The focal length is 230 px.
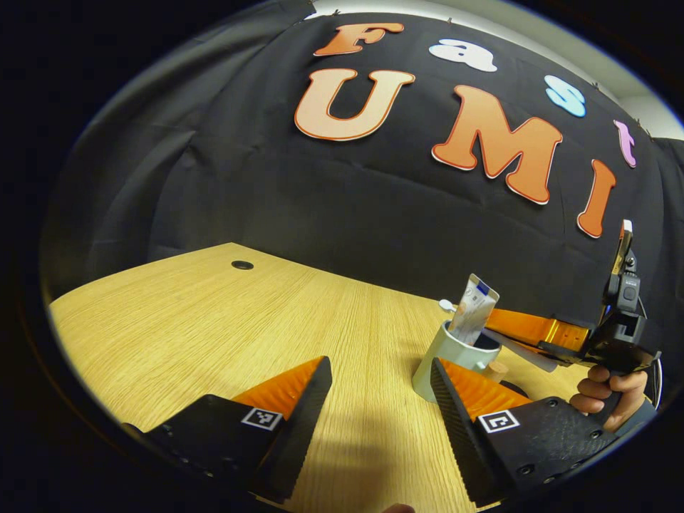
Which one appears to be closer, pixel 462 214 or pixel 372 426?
pixel 372 426

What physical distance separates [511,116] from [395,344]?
0.787 meters

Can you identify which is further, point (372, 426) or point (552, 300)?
point (552, 300)

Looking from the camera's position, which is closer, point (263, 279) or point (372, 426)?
point (372, 426)

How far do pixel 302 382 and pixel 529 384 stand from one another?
40.2cm

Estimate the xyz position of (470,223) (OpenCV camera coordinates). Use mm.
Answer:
(353, -109, 554)

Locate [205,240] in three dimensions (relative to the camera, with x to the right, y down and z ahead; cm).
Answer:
(-48.3, -6.7, 69.7)

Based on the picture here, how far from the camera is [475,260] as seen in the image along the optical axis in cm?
57.9

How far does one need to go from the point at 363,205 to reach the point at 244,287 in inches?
15.07

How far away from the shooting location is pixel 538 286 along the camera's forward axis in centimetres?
54.3

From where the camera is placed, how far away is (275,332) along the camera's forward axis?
0.324 meters

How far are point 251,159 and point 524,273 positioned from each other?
3.150ft

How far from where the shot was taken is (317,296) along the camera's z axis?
1.611ft

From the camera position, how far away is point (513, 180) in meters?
0.484

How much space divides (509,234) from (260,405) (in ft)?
2.339

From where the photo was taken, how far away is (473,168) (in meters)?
0.508

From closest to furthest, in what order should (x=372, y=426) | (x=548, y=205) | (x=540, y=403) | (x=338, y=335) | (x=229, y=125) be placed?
(x=540, y=403), (x=372, y=426), (x=338, y=335), (x=548, y=205), (x=229, y=125)

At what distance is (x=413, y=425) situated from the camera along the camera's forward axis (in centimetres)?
17.7

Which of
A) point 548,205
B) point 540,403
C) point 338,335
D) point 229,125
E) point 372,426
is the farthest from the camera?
point 229,125

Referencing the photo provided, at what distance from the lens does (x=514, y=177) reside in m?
0.480

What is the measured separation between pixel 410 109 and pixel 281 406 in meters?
0.721

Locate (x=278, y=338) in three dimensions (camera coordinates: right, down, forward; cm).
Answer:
(-9.9, 13.5, 30.9)

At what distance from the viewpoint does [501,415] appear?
51mm
